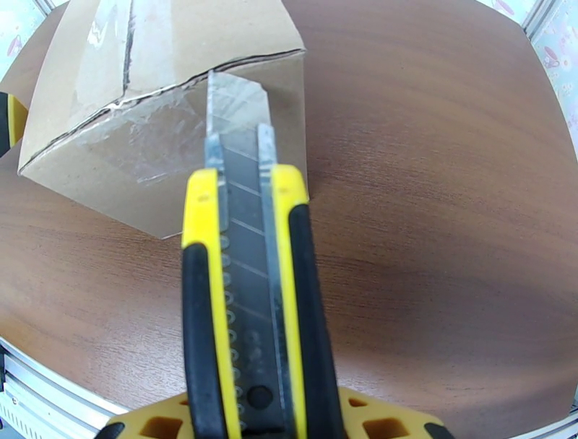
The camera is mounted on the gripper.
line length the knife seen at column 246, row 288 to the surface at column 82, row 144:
9.3 centimeters
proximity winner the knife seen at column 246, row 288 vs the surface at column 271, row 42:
the knife seen at column 246, row 288
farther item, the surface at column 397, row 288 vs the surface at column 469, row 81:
the surface at column 469, row 81
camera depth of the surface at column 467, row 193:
24.3 centimeters
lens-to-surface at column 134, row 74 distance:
9.3 centimeters
